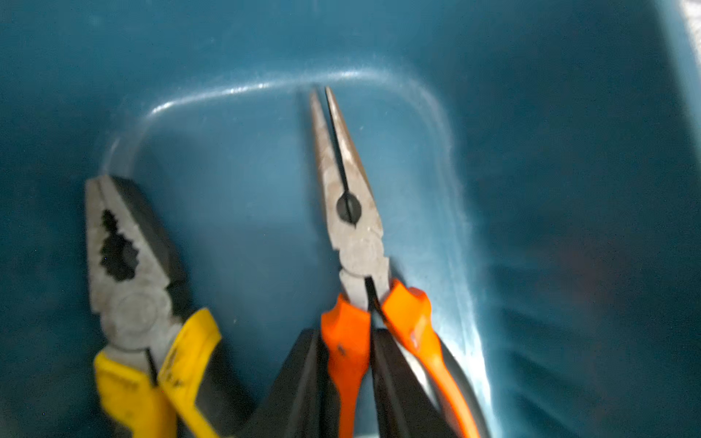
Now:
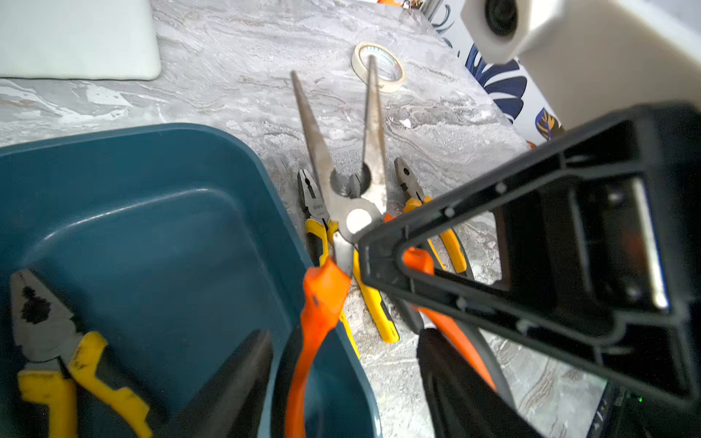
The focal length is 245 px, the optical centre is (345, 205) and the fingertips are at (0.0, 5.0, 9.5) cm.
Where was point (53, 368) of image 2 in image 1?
[140, 367]
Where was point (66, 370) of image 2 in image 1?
[157, 377]
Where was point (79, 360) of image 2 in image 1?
[173, 371]
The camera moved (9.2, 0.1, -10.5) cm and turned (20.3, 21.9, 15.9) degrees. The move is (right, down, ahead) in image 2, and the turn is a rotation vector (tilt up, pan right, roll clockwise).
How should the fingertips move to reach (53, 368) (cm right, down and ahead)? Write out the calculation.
Same point in image 1: (140, 367)
Lens distortion: small
Corrected for the turn = (140, 367) rotated by (-20.3, -21.9, -15.9) degrees = (-262, 1031)
Parallax in y = 1031 − 368 = 663 px
Pixels from centre = 1031 − 205 = 826 px
Depth = (focal length × move down − pixels from centre × move ahead) ÷ parallax = (245 × 0.1 − 826 × (-10.5)) ÷ 663 = (24.5 − (-8673)) ÷ 663 = 8697.5 ÷ 663 = 13.1 cm
Right of the camera ≈ -15.6 cm
Down from the camera ≈ 8.2 cm
Offset = (right, down, depth) − fingertips = (-15.6, 8.2, 13.1) − (0.0, 5.0, 9.5) = (-15.6, 3.2, 3.6) cm
Is that point where the fingertips would close? no
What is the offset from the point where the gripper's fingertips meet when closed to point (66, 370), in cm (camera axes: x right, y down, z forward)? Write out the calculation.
Same point in image 1: (157, 377)
Lens distortion: small
Corrected for the turn = (157, 377) rotated by (-20.3, -21.9, -15.9) degrees = (-182, 1008)
Parallax in y = 1008 − 370 = 638 px
Pixels from centre = 1008 − 205 = 803 px
Depth = (focal length × move down − pixels from centre × move ahead) ÷ parallax = (245 × 0.1 − 803 × (-10.5)) ÷ 638 = (24.5 − (-8431.5)) ÷ 638 = 8456 ÷ 638 = 13.3 cm
Right of the camera ≈ -15.1 cm
Down from the camera ≈ 8.5 cm
Offset = (right, down, depth) − fingertips = (-15.1, 8.5, 13.3) − (0.0, 5.0, 9.5) = (-15.1, 3.5, 3.8) cm
Is that point where the fingertips would close? no
